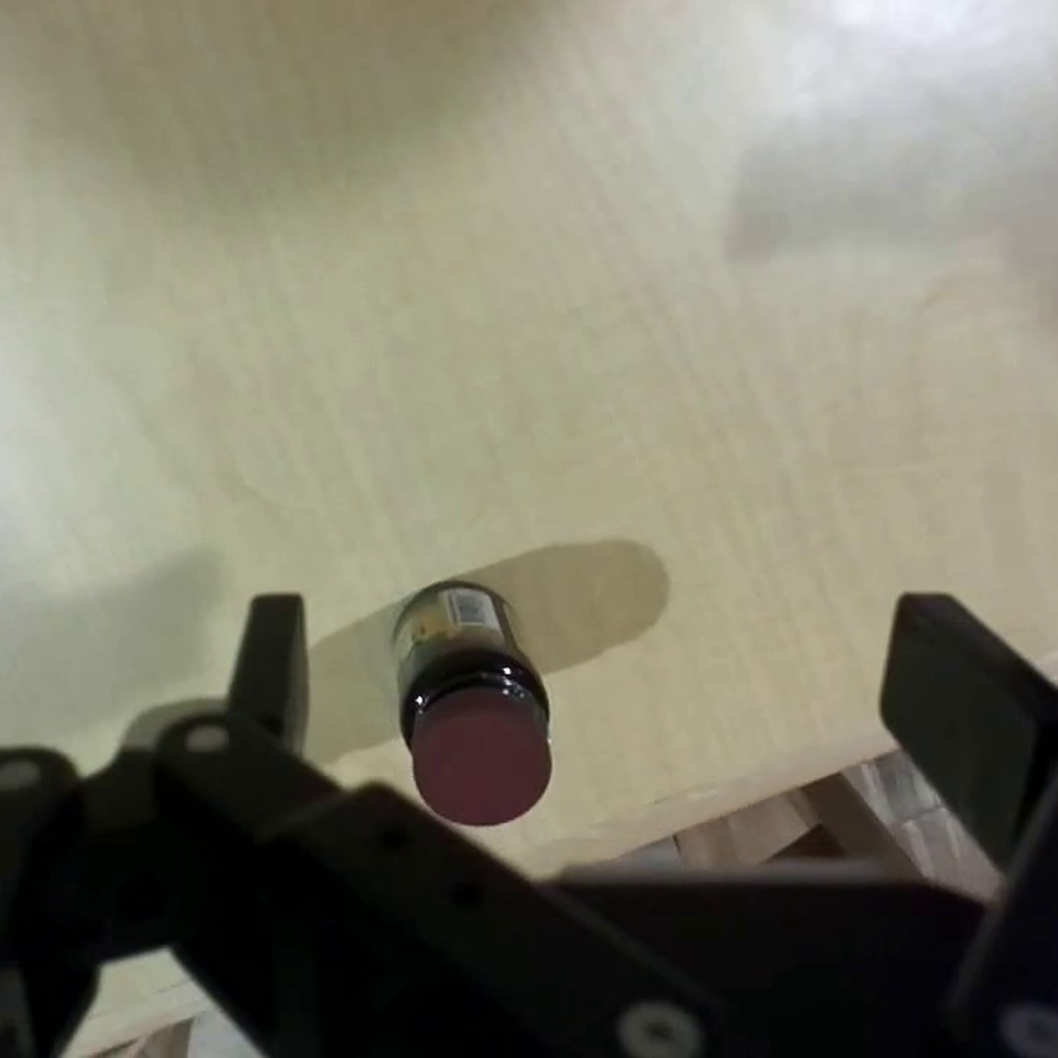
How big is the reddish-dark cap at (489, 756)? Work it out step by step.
True span ≈ 4.0 cm
Opposite edges: (412, 756), (550, 756)
Span in pixels = 550 - 412 = 138 px
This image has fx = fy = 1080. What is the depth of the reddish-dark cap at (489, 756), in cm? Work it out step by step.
Depth = focal length * true span / span in pixels = 1080 * 4.0 / 138 = 31.3 cm
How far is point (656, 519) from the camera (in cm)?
38.9
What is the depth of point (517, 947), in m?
0.08
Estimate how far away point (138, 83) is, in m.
0.34
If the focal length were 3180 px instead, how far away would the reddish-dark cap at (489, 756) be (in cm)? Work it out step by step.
Depth = focal length * true span / span in pixels = 3180 * 4.0 / 138 = 92.2 cm
